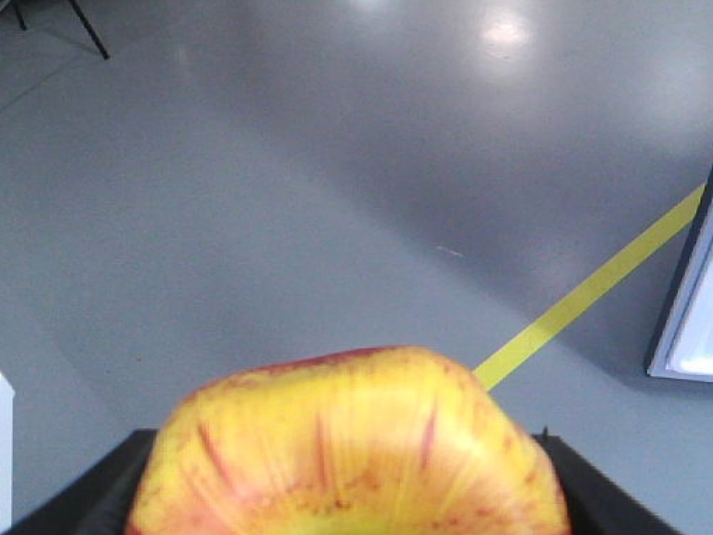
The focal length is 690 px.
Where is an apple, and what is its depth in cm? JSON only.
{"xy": [343, 510], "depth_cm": 8.9}
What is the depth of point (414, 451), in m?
0.09
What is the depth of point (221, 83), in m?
2.31
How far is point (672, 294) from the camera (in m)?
1.16
